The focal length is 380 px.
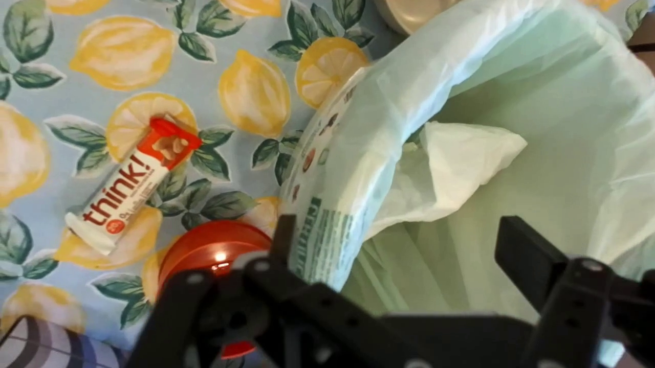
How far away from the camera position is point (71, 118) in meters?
0.326

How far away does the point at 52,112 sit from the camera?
12.61 inches

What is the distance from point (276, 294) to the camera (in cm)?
9.9

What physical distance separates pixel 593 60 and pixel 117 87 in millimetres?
361

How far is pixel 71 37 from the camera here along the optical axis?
0.312m

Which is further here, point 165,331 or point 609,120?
point 609,120

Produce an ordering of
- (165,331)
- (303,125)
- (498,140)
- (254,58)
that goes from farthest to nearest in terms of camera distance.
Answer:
1. (303,125)
2. (254,58)
3. (498,140)
4. (165,331)

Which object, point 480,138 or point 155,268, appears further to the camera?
point 155,268

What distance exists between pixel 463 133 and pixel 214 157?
236 mm

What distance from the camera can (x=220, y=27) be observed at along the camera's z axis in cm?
34.6

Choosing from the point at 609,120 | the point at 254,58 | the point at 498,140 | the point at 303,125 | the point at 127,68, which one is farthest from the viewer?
the point at 303,125

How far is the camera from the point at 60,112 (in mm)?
322

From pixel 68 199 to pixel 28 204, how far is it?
3.0 centimetres

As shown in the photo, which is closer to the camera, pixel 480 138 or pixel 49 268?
pixel 480 138

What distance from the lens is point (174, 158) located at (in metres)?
0.347

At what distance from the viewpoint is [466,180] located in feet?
0.888

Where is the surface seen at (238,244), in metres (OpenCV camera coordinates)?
(-0.083, 0.054, 0.340)

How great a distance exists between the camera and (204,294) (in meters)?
0.100

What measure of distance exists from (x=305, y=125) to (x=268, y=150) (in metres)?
0.046

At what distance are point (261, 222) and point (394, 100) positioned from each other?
25.5 centimetres

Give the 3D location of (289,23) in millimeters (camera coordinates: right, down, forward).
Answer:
(-39, -157, 364)

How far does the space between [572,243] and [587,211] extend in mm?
25

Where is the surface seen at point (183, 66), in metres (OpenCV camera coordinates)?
(-0.133, -0.109, 0.344)
